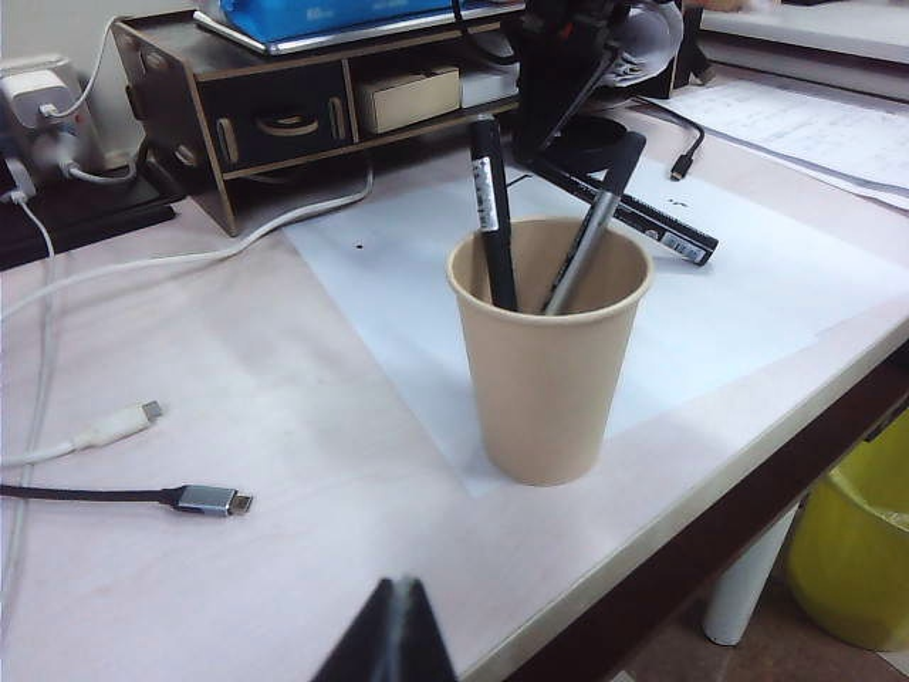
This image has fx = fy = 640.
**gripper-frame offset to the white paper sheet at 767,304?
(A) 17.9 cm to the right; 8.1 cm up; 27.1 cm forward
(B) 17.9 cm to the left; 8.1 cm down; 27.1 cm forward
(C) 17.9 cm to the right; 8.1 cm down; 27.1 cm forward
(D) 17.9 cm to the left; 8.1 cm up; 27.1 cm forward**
(C)

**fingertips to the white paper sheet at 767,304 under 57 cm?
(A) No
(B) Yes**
(B)

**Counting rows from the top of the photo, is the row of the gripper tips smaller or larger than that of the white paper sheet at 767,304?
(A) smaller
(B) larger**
(B)

